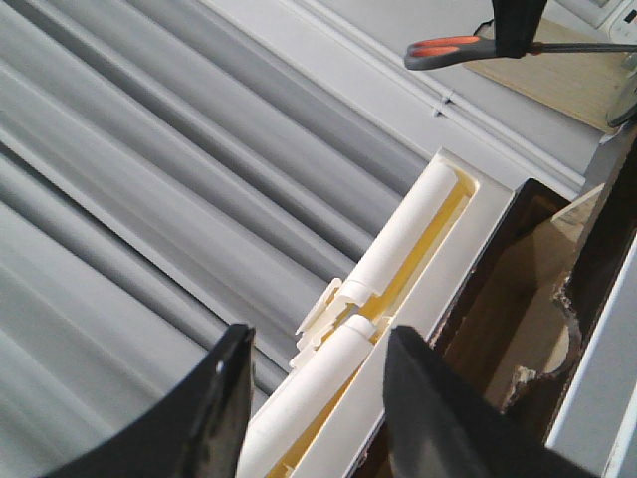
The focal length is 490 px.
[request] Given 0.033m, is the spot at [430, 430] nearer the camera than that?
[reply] No
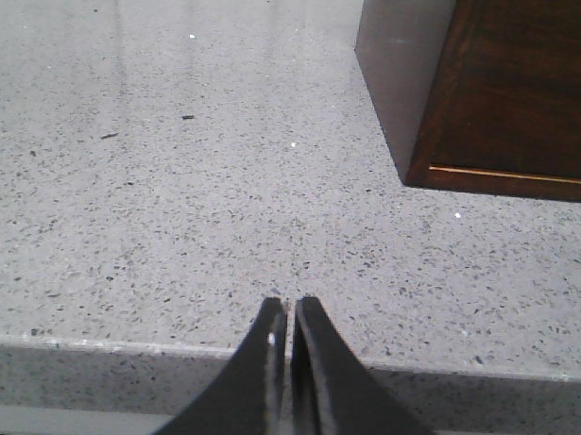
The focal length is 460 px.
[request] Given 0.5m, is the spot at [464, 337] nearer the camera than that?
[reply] Yes
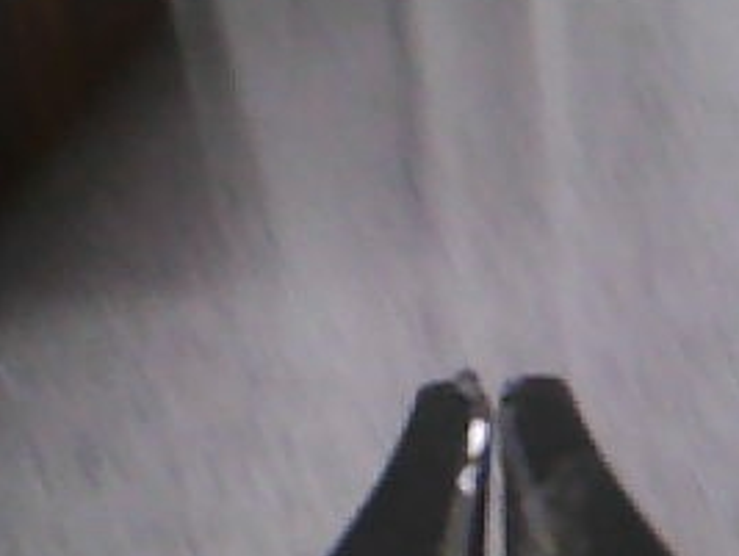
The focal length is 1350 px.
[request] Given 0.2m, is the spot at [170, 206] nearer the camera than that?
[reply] No
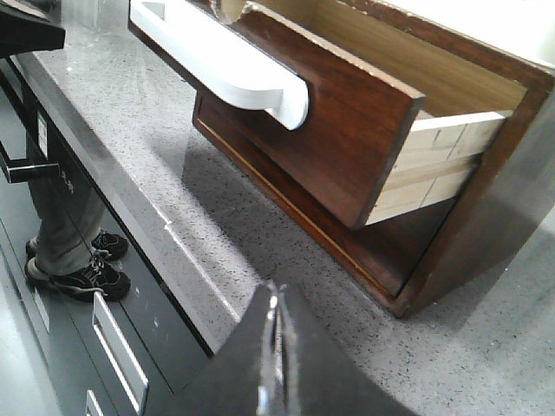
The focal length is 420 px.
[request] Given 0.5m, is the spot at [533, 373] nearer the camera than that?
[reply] Yes
